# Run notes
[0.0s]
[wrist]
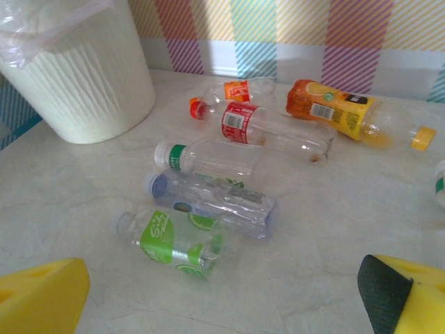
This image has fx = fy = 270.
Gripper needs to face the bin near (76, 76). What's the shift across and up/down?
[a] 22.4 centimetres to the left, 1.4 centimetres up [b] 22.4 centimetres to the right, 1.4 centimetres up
[a]
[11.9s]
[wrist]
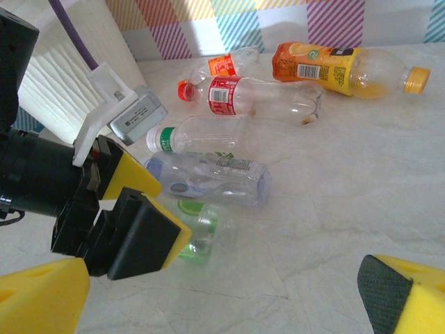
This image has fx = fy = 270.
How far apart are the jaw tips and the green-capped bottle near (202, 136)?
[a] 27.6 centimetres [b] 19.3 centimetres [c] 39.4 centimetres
[a]
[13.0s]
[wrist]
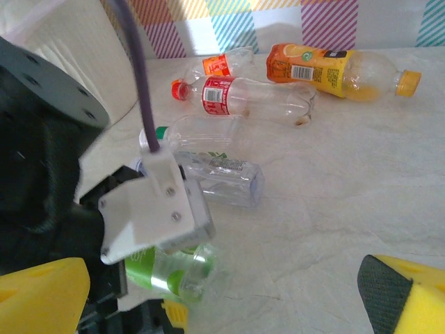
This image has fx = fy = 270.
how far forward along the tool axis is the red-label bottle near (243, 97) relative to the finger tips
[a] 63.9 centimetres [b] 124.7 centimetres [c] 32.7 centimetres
[c]
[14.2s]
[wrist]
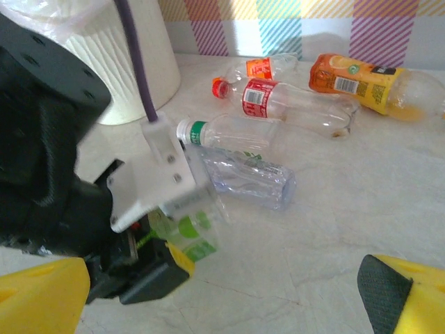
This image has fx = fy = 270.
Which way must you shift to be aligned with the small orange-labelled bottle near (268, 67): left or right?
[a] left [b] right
[b]
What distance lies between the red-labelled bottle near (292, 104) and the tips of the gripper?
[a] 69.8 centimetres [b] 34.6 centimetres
[b]
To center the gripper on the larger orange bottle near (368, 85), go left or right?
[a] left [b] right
[b]
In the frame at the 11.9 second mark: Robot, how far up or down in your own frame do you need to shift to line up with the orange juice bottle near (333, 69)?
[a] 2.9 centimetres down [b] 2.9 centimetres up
[b]
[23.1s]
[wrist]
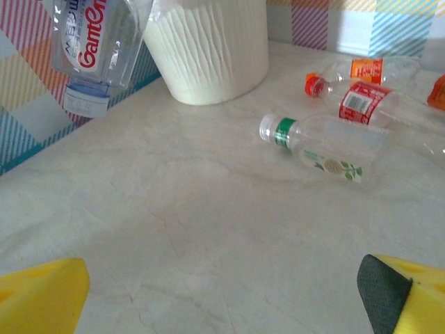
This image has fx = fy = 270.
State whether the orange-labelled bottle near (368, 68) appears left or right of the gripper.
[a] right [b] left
[a]
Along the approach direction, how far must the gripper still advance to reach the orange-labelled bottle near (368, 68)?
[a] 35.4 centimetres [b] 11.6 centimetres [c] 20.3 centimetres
[a]
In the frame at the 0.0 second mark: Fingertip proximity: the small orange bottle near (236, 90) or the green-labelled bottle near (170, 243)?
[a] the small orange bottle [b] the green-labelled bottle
[b]
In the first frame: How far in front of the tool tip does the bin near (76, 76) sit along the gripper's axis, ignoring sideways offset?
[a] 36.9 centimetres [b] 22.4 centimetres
[a]
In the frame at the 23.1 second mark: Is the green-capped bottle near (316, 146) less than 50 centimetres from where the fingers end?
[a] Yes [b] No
[a]
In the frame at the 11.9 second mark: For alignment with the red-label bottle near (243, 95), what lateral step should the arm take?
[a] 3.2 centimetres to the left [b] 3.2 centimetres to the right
[b]
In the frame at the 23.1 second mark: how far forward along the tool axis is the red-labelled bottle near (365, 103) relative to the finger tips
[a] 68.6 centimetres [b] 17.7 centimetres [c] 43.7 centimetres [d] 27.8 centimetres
[d]
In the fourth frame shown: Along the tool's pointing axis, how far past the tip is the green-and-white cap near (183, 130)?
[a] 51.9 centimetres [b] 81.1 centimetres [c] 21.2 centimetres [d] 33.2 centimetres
[d]
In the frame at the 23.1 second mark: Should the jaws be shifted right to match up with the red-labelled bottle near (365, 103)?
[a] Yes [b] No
[a]
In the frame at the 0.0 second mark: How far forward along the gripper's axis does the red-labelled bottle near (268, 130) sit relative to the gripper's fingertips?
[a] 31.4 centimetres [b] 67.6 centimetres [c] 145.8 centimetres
[a]
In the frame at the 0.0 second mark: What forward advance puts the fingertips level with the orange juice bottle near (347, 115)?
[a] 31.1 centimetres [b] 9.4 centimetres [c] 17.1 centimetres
[a]
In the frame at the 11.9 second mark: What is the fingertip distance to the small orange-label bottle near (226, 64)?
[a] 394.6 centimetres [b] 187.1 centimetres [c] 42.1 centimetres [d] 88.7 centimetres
[c]
